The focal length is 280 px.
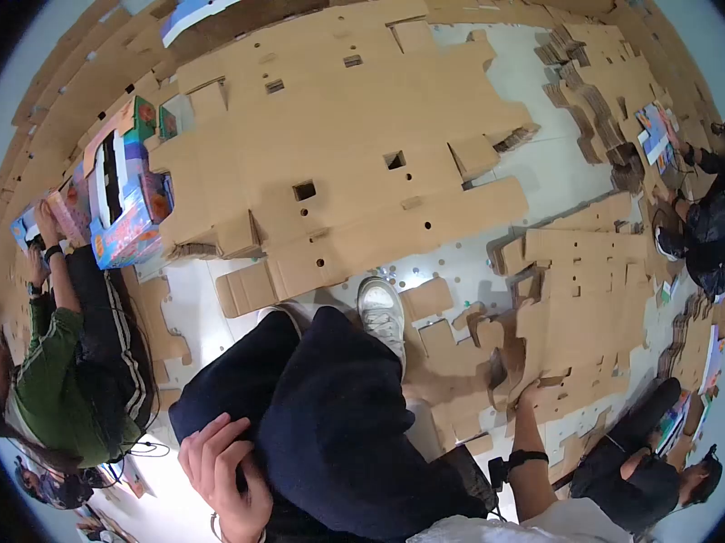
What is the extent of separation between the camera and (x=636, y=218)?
25.02 inches

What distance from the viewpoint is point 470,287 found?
667 millimetres

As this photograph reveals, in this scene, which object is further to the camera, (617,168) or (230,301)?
(617,168)

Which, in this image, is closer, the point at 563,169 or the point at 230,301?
the point at 230,301

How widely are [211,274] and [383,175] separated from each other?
1.676ft

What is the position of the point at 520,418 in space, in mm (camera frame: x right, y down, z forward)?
(335, 321, 466)

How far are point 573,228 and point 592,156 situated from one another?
0.310 m

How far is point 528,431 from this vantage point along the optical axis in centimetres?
42.0

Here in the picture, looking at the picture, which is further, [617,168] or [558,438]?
[558,438]

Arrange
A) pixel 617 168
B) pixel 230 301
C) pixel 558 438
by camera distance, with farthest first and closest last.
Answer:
1. pixel 558 438
2. pixel 617 168
3. pixel 230 301

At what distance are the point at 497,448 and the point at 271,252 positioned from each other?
33.20 inches

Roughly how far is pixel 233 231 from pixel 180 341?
454mm

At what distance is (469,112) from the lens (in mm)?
475

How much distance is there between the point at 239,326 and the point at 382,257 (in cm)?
45.2

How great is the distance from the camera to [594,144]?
58.9 centimetres

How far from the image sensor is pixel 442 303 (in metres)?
0.668

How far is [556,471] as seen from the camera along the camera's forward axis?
721mm

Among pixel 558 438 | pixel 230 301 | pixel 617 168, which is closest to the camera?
pixel 230 301

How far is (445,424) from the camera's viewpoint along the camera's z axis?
689mm

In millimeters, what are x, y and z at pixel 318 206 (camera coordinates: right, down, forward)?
(-79, -117, 488)

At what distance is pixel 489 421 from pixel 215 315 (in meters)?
0.851

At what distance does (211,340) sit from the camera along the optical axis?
67.7cm

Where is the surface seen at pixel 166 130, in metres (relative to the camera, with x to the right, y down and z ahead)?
(-0.559, -0.386, 0.559)
